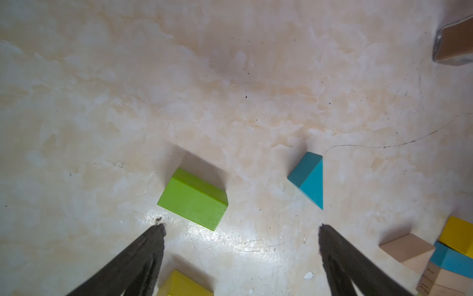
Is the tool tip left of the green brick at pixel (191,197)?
no
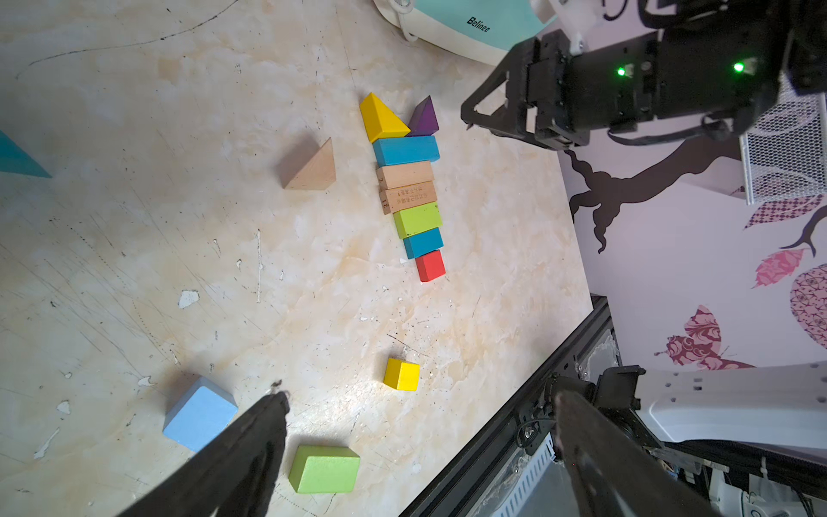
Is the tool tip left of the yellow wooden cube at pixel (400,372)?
no
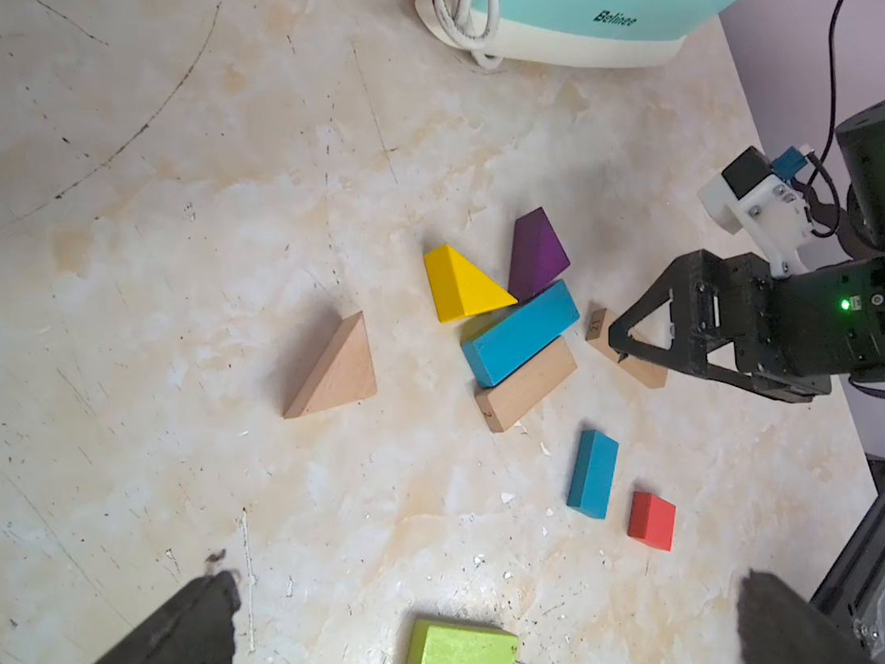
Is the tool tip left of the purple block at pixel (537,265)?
yes
